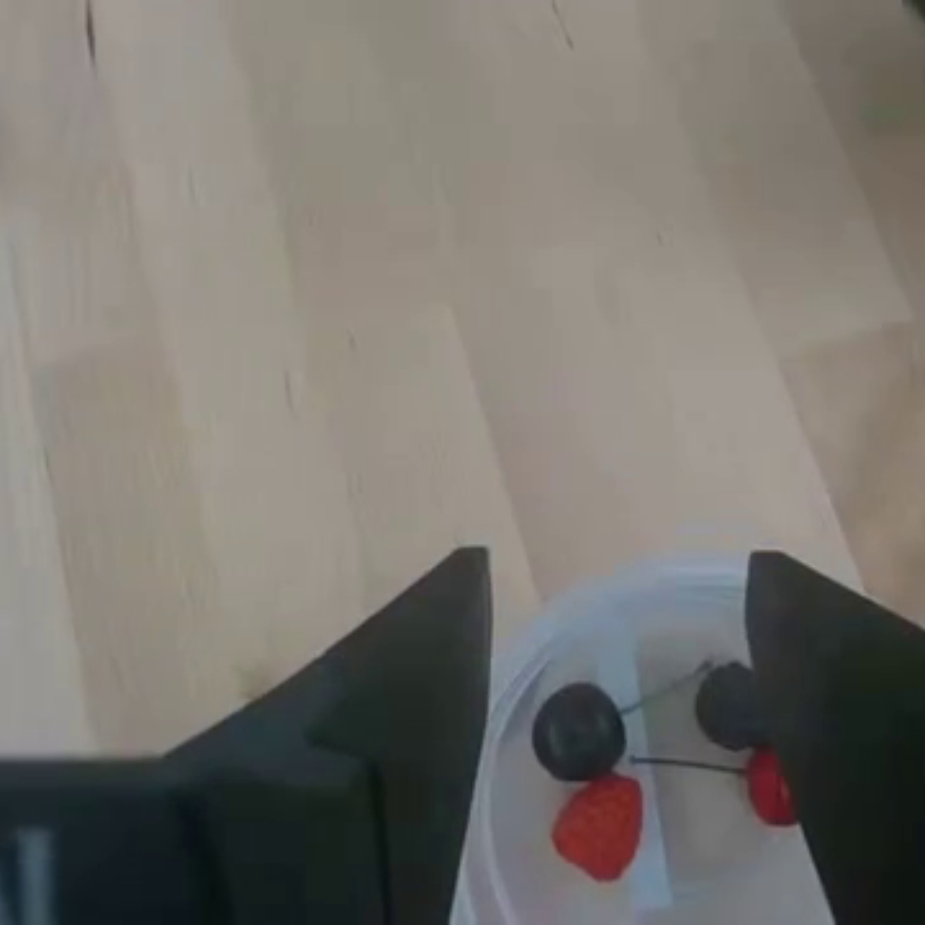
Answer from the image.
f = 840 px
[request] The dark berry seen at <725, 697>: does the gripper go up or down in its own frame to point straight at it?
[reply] down
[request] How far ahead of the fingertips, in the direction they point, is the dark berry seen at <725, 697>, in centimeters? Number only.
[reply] 9.9
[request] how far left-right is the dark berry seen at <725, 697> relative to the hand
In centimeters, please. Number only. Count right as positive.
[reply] 3.8
